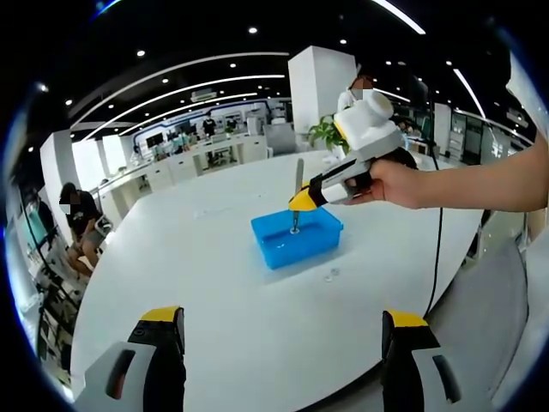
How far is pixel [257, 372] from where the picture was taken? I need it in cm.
18.2 cm or so.

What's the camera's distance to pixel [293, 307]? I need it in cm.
Its depth is about 27.1 cm.

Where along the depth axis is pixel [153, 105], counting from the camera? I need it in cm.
Close to 311.7 cm.

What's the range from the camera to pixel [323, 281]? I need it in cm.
Maybe 31.2 cm.

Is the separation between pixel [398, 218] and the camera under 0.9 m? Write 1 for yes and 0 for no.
1

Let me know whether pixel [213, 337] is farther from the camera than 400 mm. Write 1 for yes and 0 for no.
0

